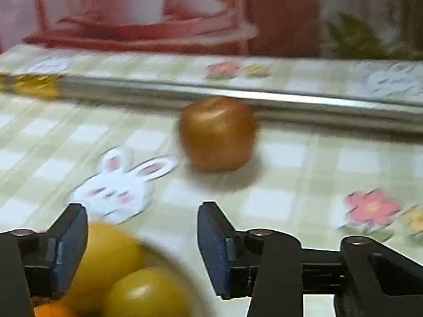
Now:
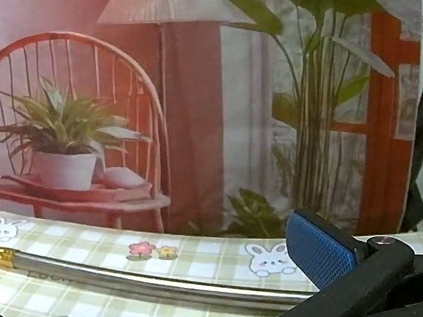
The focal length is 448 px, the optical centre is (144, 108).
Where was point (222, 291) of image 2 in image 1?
[334, 103]
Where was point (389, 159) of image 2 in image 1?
out of view
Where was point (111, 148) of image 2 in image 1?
out of view
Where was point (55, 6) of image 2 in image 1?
out of view
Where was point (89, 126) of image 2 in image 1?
out of view
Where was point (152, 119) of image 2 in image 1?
out of view
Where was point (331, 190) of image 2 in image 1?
out of view
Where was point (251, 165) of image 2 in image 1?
out of view
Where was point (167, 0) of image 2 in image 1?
out of view
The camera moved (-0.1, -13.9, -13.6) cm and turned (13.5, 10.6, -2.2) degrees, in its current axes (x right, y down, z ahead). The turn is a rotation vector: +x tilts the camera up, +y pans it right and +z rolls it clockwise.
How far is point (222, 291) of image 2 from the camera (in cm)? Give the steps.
Same point in image 1: (334, 103)
Lens distortion: too large to triangulate
Estimated depth ≈ 52.3 cm
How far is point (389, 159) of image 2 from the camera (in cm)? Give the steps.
Same point in image 1: out of view, so can't triangulate
Estimated depth ≈ 77.2 cm
